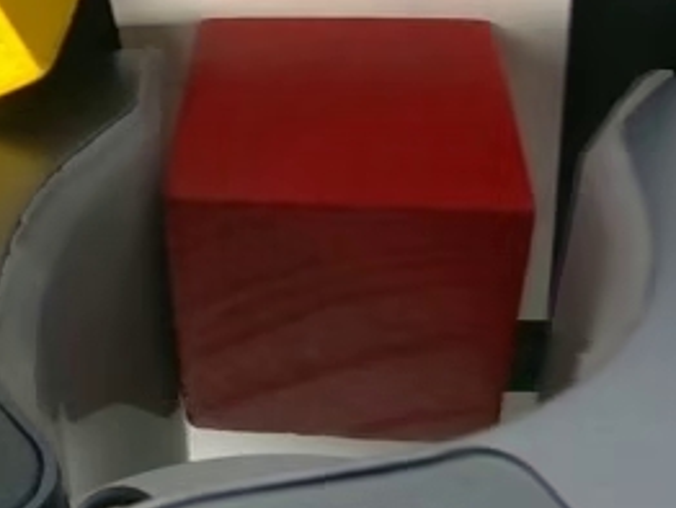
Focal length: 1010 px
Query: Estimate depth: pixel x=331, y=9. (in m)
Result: about 0.137 m
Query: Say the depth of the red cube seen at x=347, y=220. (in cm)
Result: about 11.1 cm
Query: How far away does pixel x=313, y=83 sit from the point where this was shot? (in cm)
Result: about 12.5 cm
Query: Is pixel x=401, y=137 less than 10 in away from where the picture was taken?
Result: yes
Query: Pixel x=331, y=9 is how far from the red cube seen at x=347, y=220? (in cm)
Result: about 4.0 cm
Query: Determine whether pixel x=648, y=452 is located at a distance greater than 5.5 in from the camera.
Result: no
